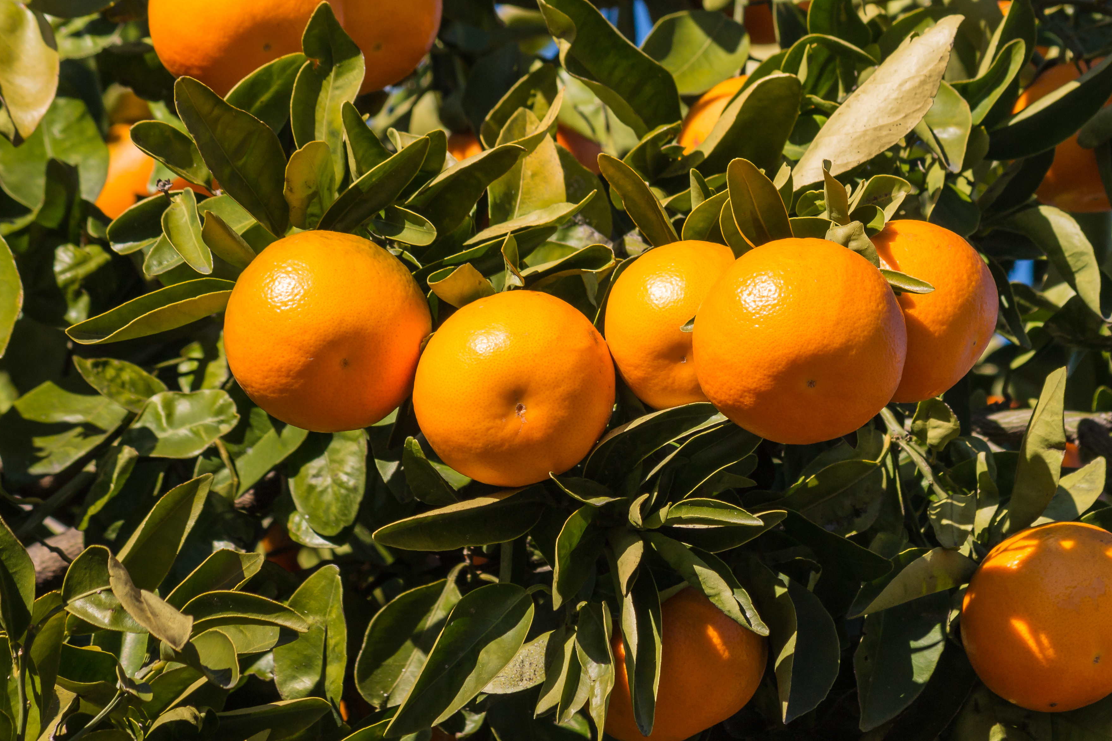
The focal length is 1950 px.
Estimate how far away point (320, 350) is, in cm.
65.6
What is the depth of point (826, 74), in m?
0.815
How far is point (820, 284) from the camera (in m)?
0.636
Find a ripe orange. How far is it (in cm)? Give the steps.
Location: (799, 342)
Opposite edges: (694, 352), (904, 330)
Apparent size = √((904 - 694)² + (352 - 330)²) = 211 px
Physical size ≈ 6.9 cm
Depth = focal length × physical size / apparent size = 1950 × 6.9 / 211 = 63.8 cm
